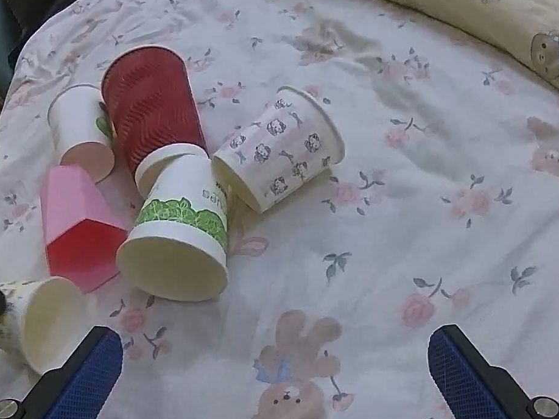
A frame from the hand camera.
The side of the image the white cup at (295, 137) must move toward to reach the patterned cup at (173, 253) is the left.
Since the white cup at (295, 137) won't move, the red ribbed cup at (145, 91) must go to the right in the image to meet it.
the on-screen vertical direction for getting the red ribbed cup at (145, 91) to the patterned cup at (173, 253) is down
